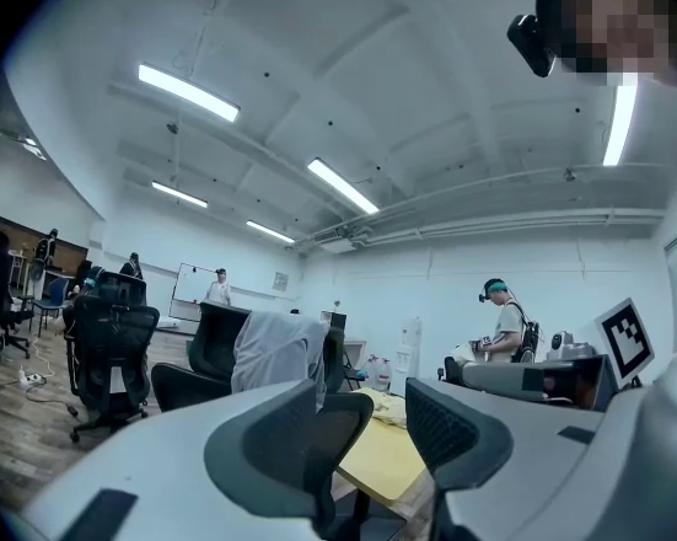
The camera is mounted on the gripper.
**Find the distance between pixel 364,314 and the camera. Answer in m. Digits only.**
3.8

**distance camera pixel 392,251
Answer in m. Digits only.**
3.8

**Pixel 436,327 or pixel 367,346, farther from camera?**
pixel 367,346

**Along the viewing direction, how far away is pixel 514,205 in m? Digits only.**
2.1

